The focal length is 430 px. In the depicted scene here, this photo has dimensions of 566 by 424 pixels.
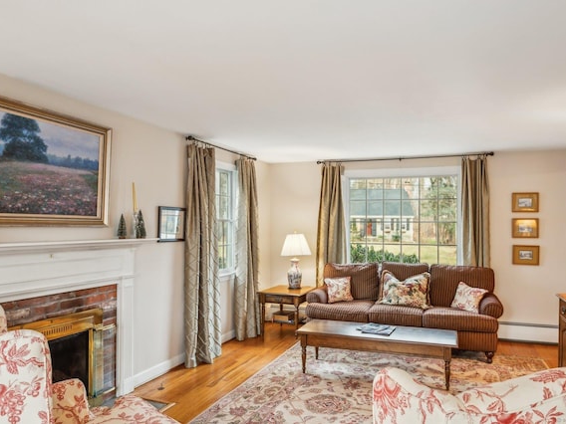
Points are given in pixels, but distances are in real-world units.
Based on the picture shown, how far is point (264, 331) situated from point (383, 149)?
2.92m

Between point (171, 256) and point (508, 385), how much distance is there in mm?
3698

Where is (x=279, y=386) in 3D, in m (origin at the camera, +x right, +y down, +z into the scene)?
(-0.03, 1.59, 3.93)

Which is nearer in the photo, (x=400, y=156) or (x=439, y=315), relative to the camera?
(x=439, y=315)

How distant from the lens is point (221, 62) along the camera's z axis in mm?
2559

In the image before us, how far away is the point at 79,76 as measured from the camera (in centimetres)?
284

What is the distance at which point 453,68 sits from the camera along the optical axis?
2.60 metres

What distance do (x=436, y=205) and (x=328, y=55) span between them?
13.7 ft

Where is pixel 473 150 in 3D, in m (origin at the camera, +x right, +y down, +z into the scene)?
(2.45, -0.79, 5.47)

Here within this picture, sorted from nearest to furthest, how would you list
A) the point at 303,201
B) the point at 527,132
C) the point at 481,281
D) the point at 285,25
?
1. the point at 285,25
2. the point at 527,132
3. the point at 481,281
4. the point at 303,201

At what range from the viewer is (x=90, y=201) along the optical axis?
11.5 ft

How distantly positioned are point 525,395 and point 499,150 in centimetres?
491

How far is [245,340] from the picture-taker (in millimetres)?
5553

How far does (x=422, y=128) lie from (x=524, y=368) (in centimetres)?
269

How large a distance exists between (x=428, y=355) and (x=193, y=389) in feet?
6.92

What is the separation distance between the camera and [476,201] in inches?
219

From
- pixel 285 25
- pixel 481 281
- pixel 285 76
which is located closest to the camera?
pixel 285 25

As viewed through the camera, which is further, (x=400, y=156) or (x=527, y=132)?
(x=400, y=156)

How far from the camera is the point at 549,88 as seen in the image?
2.95m

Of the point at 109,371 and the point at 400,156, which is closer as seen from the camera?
the point at 109,371

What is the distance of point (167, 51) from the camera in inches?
94.7

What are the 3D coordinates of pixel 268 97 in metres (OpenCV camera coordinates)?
(-0.11, -0.87, 3.26)

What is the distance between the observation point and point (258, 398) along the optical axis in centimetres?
365
